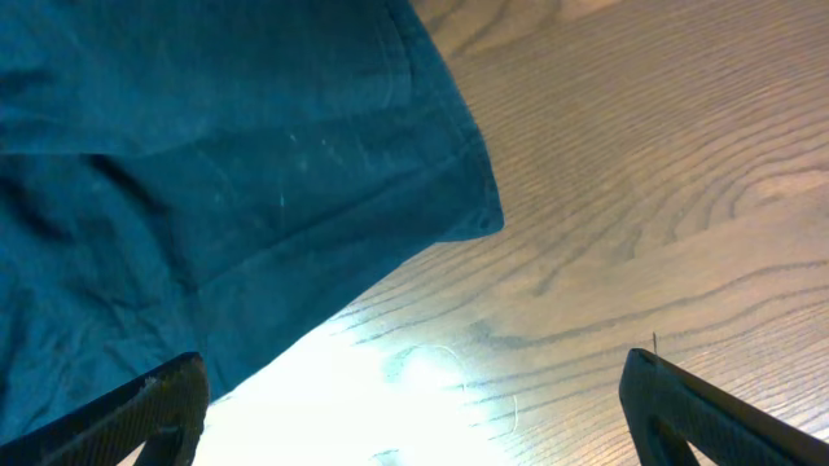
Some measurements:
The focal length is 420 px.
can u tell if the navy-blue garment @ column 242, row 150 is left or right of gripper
left
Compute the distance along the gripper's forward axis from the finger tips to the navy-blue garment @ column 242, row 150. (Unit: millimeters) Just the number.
205
